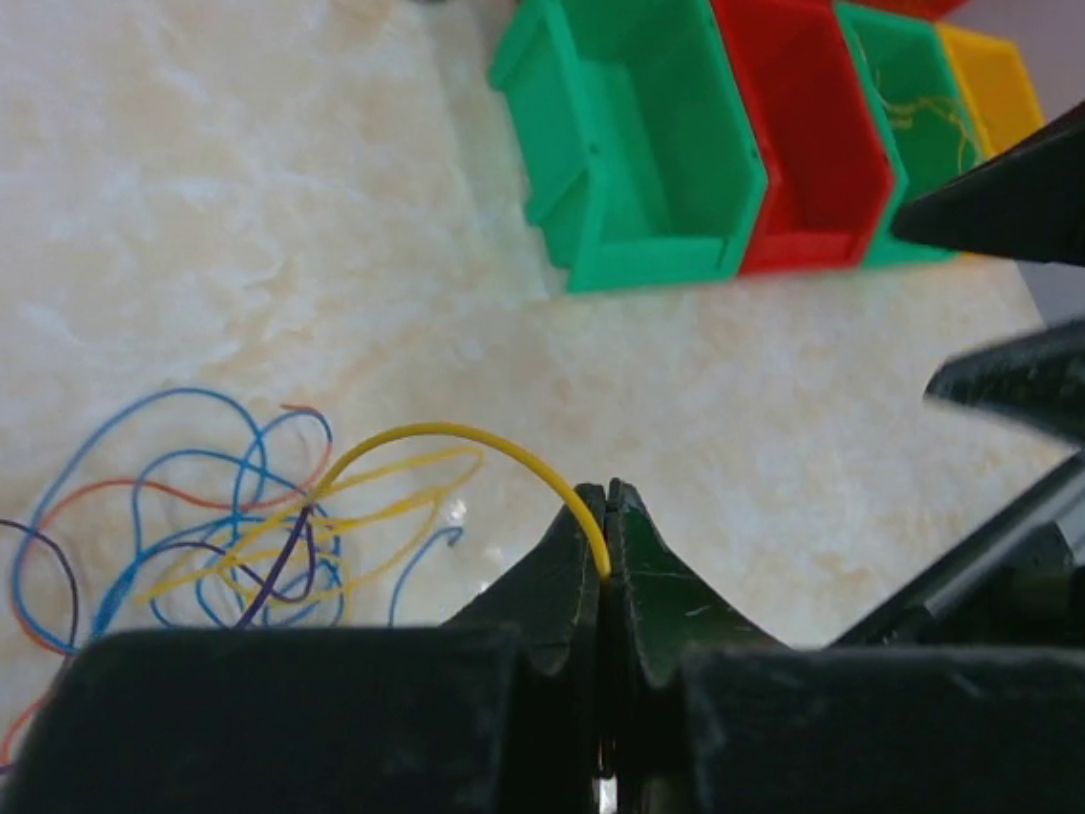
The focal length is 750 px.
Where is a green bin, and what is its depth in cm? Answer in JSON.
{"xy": [612, 69], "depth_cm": 50.1}
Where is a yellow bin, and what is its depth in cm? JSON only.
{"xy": [994, 79], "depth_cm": 65.6}
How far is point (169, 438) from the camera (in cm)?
31.7
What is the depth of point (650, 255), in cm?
42.4
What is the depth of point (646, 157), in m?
0.50
